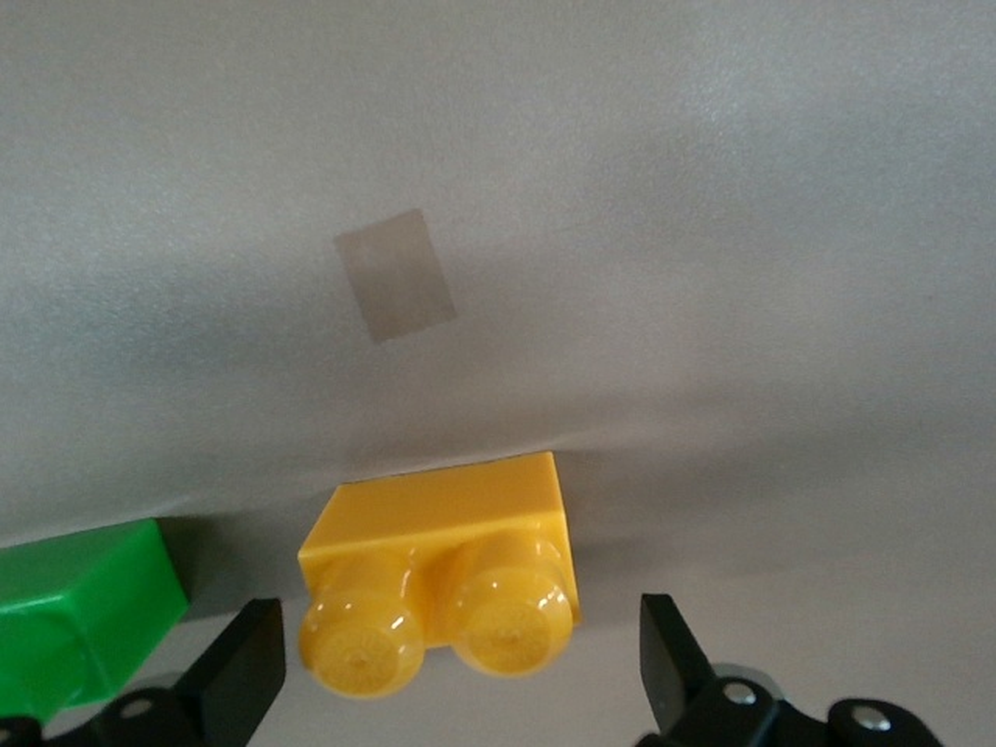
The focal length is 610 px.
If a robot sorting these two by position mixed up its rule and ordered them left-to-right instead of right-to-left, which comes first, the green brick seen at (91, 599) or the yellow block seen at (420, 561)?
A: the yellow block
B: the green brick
B
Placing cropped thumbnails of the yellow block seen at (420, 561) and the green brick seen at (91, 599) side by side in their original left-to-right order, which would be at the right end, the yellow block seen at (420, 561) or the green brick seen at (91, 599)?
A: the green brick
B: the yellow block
B
